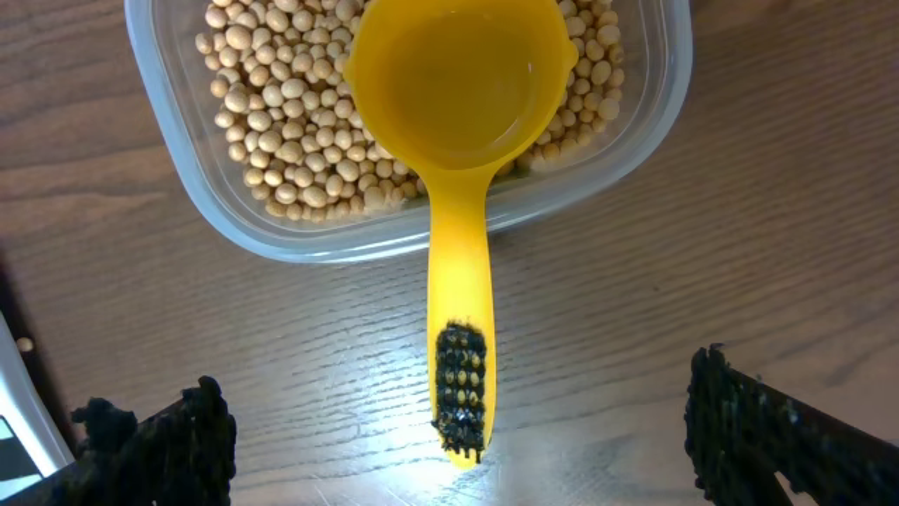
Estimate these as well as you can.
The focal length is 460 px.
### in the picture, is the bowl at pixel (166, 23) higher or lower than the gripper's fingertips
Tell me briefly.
The bowl at pixel (166, 23) is higher in the picture.

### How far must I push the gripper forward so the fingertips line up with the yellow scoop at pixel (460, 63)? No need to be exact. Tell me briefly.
0.09 meters or so.

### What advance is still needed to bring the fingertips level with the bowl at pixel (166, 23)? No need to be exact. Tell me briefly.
0.08 meters forward.

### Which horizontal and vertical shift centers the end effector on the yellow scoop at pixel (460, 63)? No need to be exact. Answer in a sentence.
You'd go 0.00 meters to the right and 0.06 meters up.

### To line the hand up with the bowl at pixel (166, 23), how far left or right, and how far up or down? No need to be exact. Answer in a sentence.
Move 0.09 meters to the left and 0.08 meters up.

